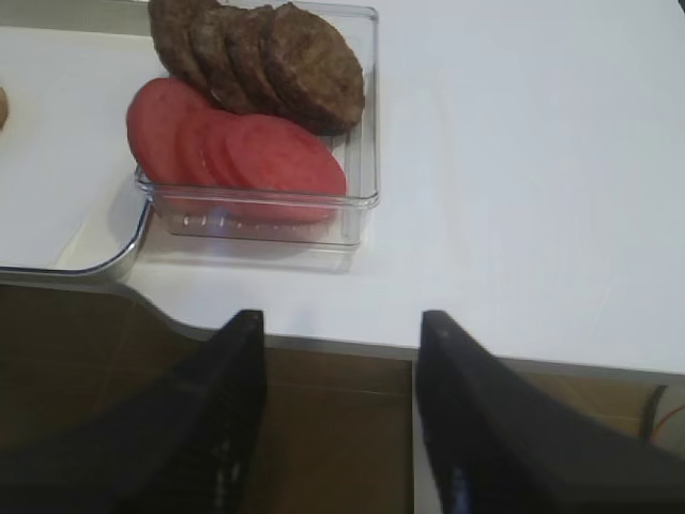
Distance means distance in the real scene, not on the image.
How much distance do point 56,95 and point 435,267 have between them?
0.979 ft

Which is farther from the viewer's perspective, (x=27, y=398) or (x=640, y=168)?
(x=27, y=398)

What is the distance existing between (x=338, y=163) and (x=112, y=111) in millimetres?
167

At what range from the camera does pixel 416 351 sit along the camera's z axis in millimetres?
292

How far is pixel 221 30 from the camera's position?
34.1 cm

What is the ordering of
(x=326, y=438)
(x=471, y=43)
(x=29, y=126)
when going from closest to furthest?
(x=29, y=126) < (x=471, y=43) < (x=326, y=438)

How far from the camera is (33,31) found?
42.4 cm

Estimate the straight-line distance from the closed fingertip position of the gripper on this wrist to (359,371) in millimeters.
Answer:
1099

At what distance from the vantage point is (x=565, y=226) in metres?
0.35

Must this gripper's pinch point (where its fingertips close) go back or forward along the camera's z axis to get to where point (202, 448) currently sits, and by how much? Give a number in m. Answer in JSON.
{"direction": "back", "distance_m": 0.050}

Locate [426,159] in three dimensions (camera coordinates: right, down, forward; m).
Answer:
(0.058, -0.059, 0.375)

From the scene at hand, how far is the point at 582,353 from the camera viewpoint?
0.29 meters

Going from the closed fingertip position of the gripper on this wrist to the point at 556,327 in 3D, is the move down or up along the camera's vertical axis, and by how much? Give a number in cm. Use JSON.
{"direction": "down", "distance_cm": 2.5}

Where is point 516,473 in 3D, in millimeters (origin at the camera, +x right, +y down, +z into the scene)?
(20, 27, 60)

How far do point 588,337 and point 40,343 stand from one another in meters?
1.22

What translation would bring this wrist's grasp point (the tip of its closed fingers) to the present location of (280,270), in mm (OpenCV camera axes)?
(-38, -7, 190)

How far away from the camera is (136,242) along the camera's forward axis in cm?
28.9

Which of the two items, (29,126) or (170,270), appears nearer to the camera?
(170,270)

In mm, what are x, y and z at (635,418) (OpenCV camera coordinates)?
(620, 380, 1129)

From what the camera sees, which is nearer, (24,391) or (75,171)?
(75,171)

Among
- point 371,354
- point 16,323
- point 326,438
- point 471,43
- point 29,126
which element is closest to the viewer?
point 371,354

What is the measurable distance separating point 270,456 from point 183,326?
2.878 ft

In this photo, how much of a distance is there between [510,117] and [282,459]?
893 mm

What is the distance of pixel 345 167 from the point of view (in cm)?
36.2

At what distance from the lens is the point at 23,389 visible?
1.13m

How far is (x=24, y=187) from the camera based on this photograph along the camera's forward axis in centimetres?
33.1

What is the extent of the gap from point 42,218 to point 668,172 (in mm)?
425
